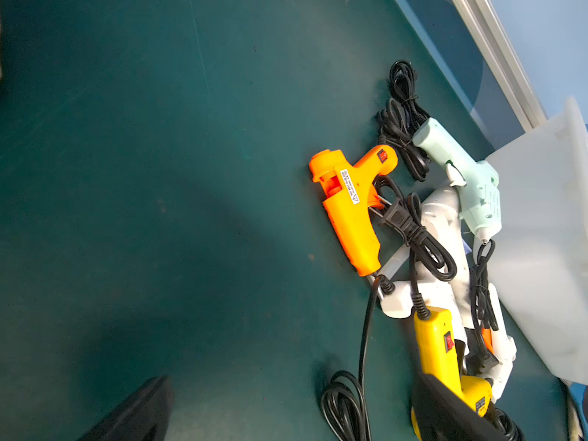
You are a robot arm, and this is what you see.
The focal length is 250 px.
closer one? the point at x=168, y=86 / the table at x=119, y=248
table at x=119, y=248
Which of the point at x=58, y=61 and the storage box at x=559, y=248 is at the greater distance from the camera?
storage box at x=559, y=248
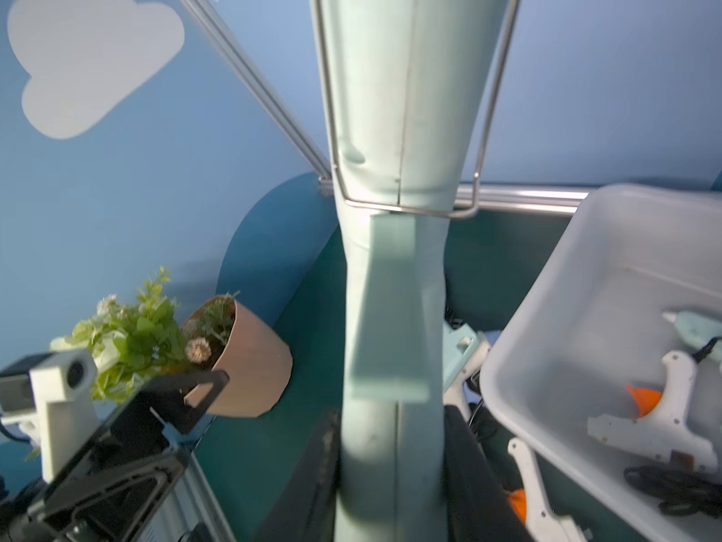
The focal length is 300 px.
closer one? the point at x=537, y=191 / the storage box at x=553, y=292
storage box at x=553, y=292
